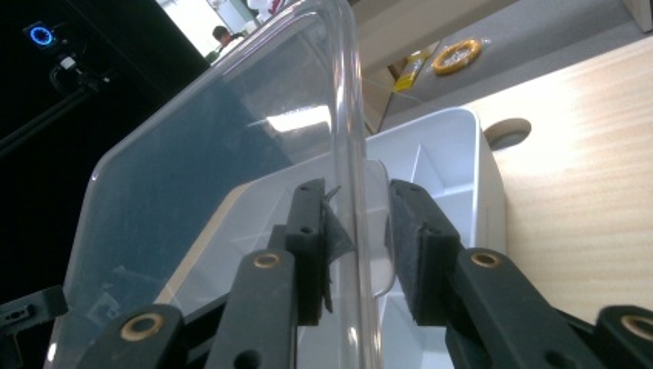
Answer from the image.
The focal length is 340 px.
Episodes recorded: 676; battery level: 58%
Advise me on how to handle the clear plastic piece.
Grip it gently by its rim and move it slowly so it doesn't crack or slip.
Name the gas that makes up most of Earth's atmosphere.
Nitrogen
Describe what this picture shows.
Dark gripper fingers are at the edge of a clear plastic lid, with a white compartmented box behind it on a light wooden table.
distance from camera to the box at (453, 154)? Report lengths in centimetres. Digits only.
30
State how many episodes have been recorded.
676 episodes
